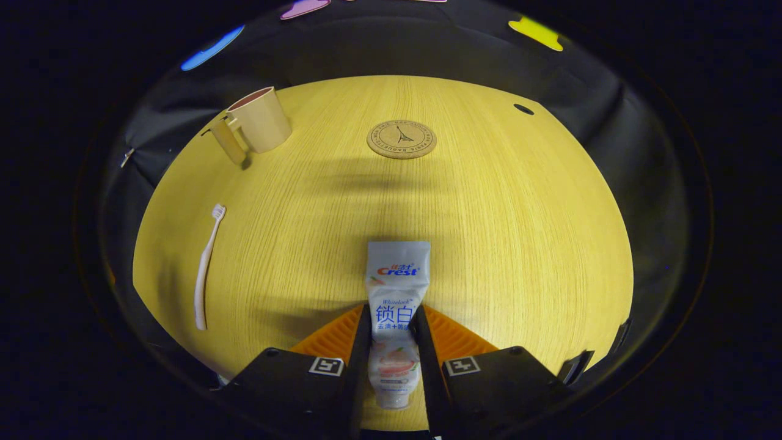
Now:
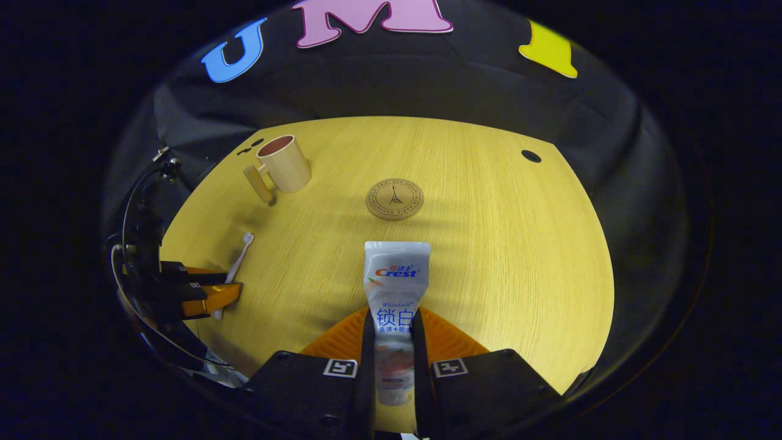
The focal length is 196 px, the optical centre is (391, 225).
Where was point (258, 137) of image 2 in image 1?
[224, 114]
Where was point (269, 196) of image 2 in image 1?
[242, 156]
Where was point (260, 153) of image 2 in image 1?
[231, 107]
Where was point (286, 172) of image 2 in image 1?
[263, 126]
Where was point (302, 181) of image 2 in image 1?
[281, 134]
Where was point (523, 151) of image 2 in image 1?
[515, 105]
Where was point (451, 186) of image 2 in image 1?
[460, 127]
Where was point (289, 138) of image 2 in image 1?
[267, 89]
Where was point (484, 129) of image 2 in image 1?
[472, 85]
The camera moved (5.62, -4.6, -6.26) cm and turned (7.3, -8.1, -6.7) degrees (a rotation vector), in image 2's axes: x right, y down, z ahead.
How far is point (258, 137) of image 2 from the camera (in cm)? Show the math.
Same point in image 1: (224, 114)
Lens distortion: too large to triangulate
Depth by eye ~ 56.1 cm
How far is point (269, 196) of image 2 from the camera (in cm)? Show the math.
Same point in image 1: (242, 156)
Lens distortion: too large to triangulate
Depth by eye ~ 30.0 cm
